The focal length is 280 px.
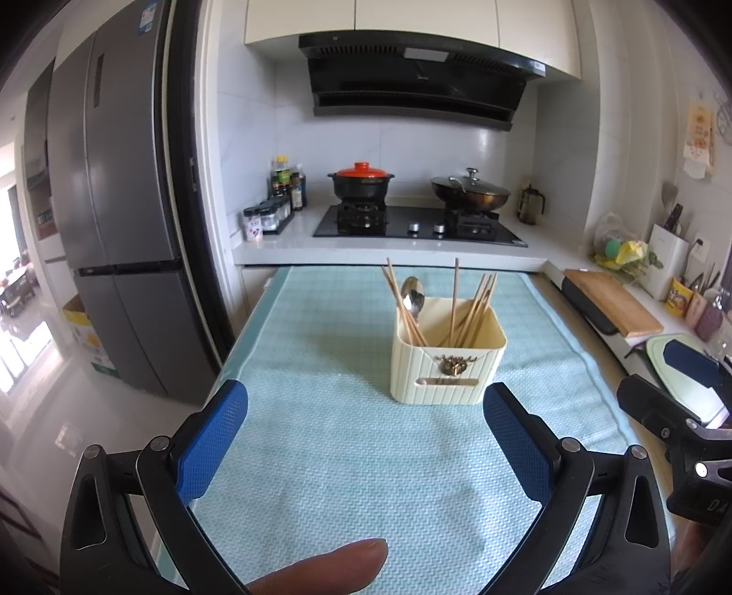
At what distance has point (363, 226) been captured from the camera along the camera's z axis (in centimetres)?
96.5

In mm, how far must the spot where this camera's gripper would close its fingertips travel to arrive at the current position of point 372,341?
426

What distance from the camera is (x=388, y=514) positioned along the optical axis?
0.901 ft

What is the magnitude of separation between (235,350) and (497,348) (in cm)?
47.4

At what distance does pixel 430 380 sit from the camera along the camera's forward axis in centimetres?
39.2

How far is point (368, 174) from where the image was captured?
927 millimetres

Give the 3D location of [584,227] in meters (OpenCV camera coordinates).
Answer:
(0.839, -0.286, 0.802)

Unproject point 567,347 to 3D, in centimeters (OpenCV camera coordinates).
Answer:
(46.8, 10.1, 52.3)

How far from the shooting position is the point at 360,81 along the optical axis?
0.853 m

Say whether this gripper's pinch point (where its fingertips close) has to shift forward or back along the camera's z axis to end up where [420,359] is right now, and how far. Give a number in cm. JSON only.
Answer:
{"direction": "forward", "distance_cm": 23.8}

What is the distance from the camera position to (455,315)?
453 millimetres

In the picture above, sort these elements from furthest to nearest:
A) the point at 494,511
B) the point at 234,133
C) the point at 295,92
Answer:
1. the point at 295,92
2. the point at 234,133
3. the point at 494,511

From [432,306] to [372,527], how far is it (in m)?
0.347

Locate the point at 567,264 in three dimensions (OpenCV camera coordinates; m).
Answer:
(0.687, -0.130, 0.765)

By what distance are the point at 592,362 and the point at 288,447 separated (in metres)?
0.624

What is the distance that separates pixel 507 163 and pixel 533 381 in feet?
3.757

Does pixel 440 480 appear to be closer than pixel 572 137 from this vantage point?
Yes

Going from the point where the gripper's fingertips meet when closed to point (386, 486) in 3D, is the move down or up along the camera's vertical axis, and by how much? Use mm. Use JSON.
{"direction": "down", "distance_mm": 201}

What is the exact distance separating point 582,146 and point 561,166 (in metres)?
0.174

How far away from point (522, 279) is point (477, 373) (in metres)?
0.546

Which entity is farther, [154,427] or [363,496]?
[154,427]

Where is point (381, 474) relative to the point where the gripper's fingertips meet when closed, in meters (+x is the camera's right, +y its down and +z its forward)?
(0.023, 0.192, 0.193)

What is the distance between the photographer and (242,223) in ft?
2.890

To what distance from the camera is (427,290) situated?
28.25 inches

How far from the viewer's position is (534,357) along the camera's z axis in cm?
50.3

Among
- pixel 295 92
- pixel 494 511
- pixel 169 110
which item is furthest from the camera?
pixel 295 92

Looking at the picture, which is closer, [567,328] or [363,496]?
[363,496]
